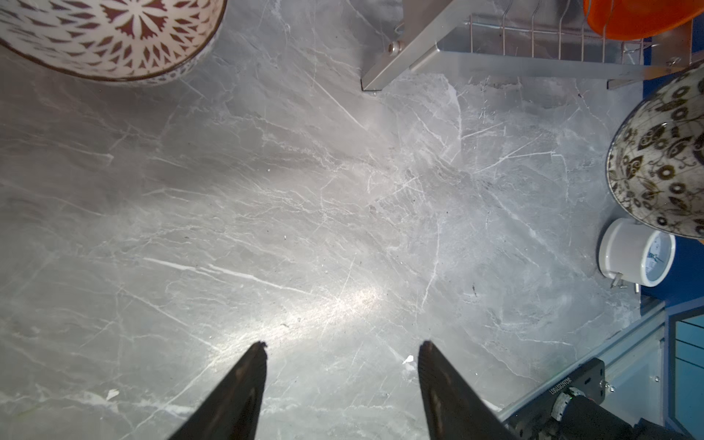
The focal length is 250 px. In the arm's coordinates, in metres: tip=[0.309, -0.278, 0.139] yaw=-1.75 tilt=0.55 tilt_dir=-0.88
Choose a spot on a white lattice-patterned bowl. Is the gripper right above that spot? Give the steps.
White lattice-patterned bowl: pixel (110, 37)
Going straight down, the gripper lands at: (291, 272)
Error right in the picture ≈ -0.107 m
Error up in the picture ≈ 0.147 m
Picture right, in the arm's axes = (cos(yaw), sin(yaw)) = (cos(-1.75), sin(-1.75)) = (-0.178, -0.984)
Picture up, in the arm's axes = (-sin(yaw), cos(yaw)) = (0.984, -0.178)
Move = error right × picture right + error up × picture up = -0.107 × (-0.178, -0.984) + 0.147 × (0.984, -0.178) = (0.164, 0.079) m
New position = tip + move = (0.309, -0.278) + (0.164, 0.079) = (0.473, -0.199) m
Length of the move = √(0.164² + 0.079²) = 0.182 m
Lined up (within 0.02 m)? 0.182 ≥ 0.02, so no
